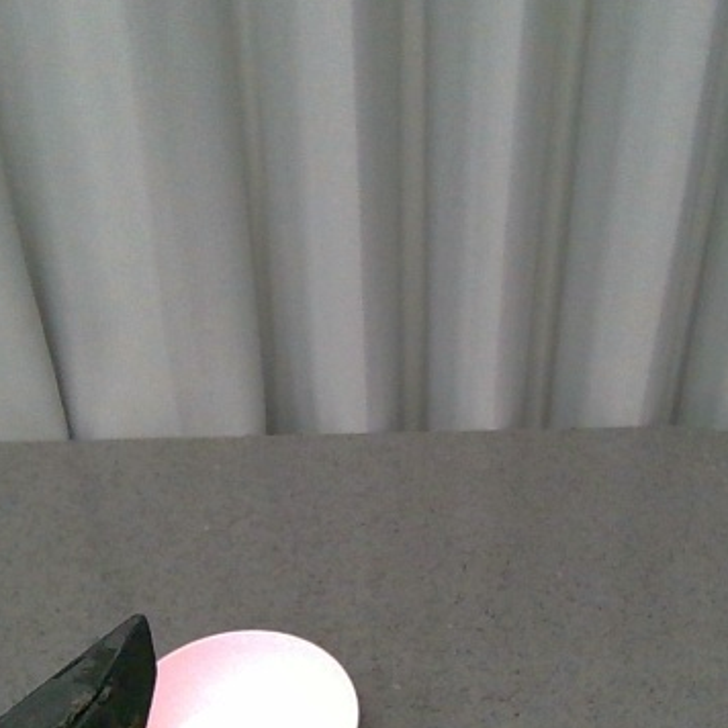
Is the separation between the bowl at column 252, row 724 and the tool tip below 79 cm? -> yes
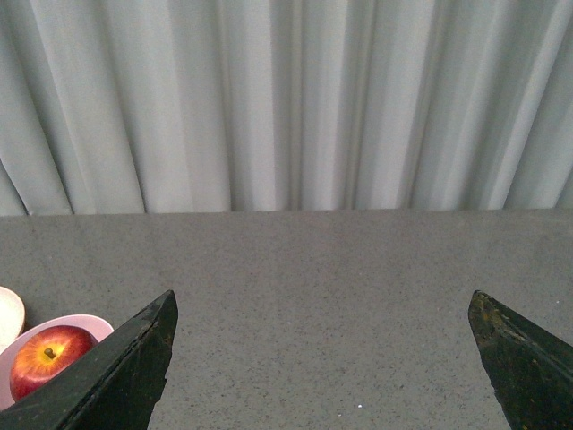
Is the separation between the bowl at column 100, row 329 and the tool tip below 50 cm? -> yes
